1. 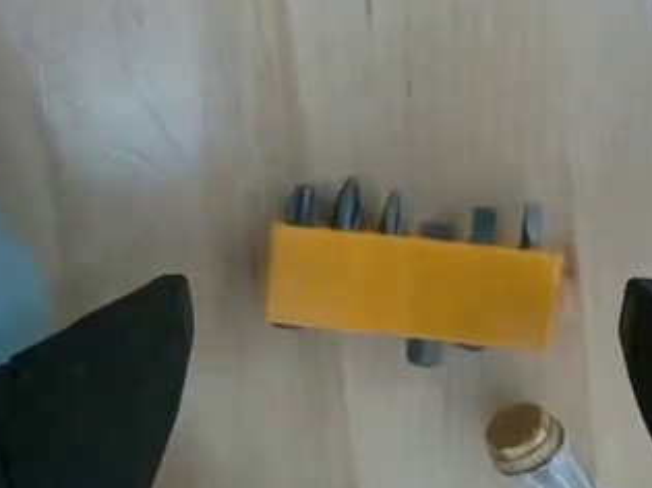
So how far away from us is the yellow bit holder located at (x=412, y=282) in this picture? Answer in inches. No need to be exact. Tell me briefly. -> I'd say 4 inches.
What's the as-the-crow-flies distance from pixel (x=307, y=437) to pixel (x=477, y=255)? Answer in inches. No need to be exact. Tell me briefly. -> Close to 2 inches.
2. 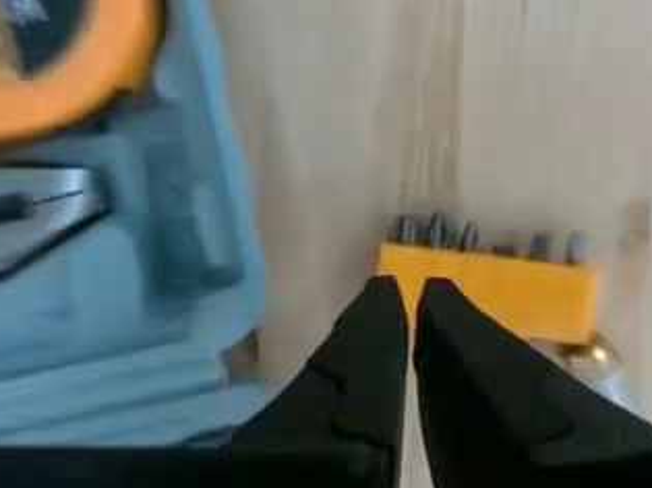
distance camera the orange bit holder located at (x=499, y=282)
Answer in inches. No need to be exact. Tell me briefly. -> 6 inches from the camera.
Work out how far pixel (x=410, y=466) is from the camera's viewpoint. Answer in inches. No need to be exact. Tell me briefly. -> It's about 7 inches away.
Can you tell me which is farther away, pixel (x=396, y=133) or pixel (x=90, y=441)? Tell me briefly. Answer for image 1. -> That's pixel (x=396, y=133).
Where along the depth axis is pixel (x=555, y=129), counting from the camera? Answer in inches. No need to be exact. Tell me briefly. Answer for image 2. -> Its depth is about 6 inches.
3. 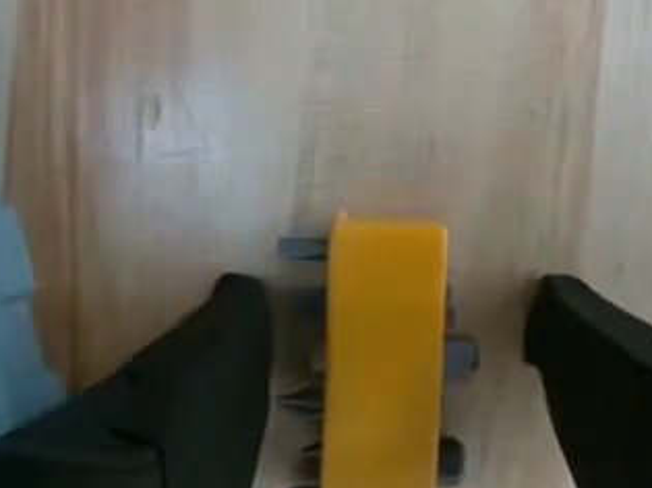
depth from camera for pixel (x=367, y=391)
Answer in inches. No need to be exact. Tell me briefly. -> Somewhere near 4 inches.
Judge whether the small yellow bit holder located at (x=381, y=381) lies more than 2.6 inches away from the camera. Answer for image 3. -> yes
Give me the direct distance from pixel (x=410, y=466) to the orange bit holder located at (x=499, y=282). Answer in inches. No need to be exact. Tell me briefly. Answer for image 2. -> It's about 2 inches.
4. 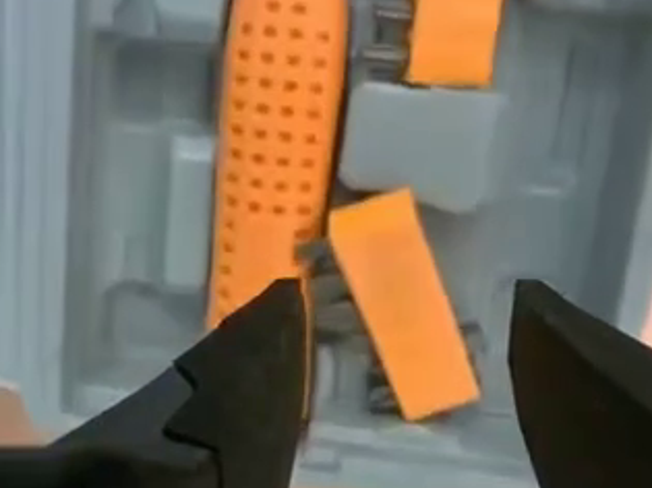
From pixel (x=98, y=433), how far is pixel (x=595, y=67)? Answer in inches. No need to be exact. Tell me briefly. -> Just about 5 inches.
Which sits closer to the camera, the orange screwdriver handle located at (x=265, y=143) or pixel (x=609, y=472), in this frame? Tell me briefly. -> I'd say pixel (x=609, y=472).
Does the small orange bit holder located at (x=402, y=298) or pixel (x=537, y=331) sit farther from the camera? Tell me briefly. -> The more distant is the small orange bit holder located at (x=402, y=298).
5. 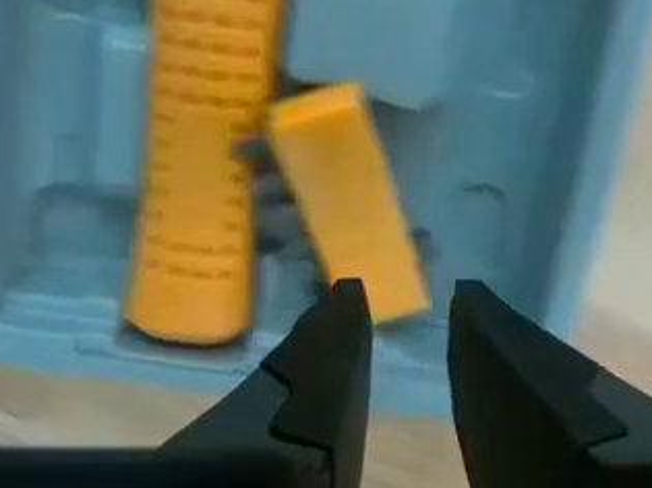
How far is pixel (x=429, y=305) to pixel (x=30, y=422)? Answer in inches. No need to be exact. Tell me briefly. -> Best guess: 4 inches.
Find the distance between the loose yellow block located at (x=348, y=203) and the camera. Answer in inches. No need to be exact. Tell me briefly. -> Approximately 5 inches.
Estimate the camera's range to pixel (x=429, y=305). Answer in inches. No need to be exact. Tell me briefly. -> About 6 inches from the camera.
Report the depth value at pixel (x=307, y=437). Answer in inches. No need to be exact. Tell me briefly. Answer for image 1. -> Looks like 5 inches.
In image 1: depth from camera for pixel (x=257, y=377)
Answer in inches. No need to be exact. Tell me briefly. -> 5 inches.
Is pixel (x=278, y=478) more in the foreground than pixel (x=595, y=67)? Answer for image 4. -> yes
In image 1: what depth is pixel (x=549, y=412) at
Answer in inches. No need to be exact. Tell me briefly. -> Depth: 5 inches.
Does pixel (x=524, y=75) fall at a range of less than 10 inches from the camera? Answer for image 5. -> yes
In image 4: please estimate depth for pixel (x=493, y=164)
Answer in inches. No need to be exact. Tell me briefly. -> About 5 inches.
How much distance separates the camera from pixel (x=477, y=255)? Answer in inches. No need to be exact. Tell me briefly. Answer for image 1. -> 4 inches.
